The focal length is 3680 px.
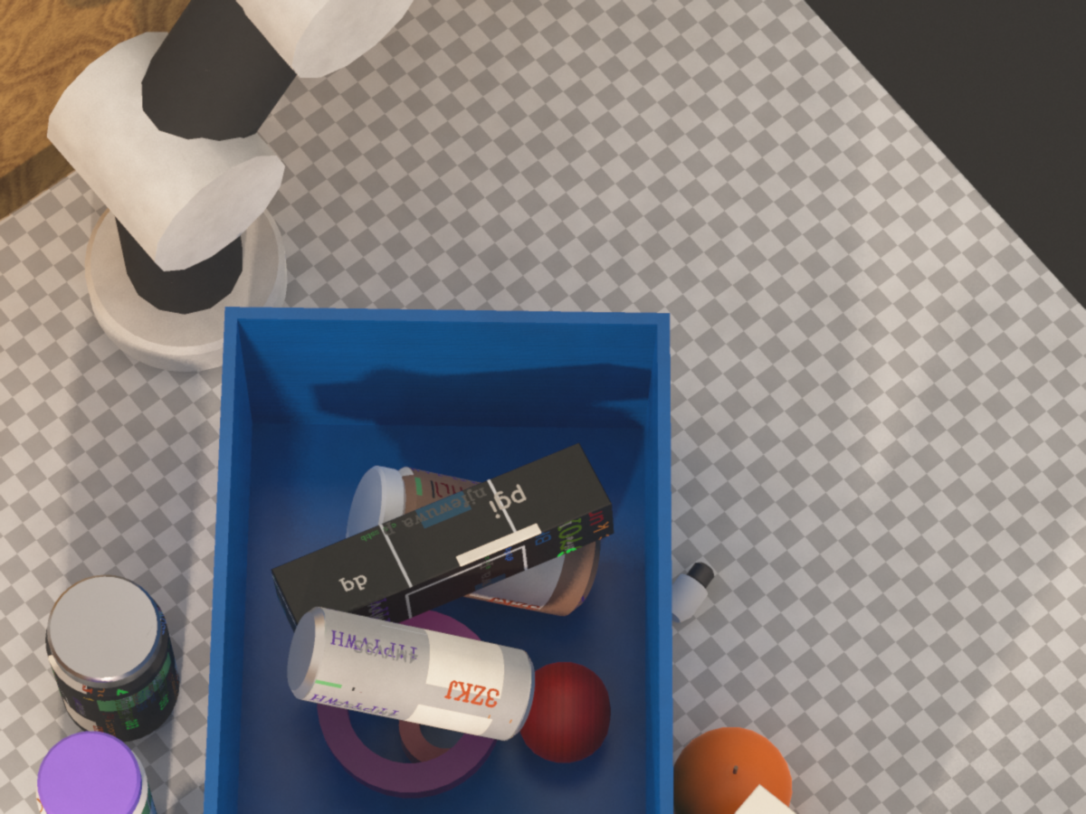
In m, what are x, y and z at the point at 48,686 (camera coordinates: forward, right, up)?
(2.234, -0.301, -0.170)

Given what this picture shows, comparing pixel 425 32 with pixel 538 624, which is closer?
pixel 538 624

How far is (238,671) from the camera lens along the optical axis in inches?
86.50

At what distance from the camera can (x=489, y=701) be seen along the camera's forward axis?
6.834ft

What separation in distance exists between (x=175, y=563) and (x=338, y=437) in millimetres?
129

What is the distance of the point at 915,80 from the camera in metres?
3.454

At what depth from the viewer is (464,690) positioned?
207.7 centimetres

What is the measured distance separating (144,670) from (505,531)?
0.224 meters

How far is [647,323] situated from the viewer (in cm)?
214.6

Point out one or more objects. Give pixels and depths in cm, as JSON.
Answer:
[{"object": "plug", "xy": [690, 591], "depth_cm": 224.3}, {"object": "box", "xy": [453, 544], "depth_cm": 212.1}]

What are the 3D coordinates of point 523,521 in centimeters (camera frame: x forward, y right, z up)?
(212.6, -1.1, -6.6)

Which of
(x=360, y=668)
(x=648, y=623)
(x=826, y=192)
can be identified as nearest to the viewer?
(x=360, y=668)

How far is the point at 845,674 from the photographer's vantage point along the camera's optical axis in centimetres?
224.7

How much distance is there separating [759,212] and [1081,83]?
3.832 ft

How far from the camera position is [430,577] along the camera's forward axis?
211.0 cm

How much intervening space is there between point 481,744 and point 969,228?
48.1cm

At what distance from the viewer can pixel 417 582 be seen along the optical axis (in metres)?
2.109

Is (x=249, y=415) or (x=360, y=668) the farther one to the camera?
(x=249, y=415)
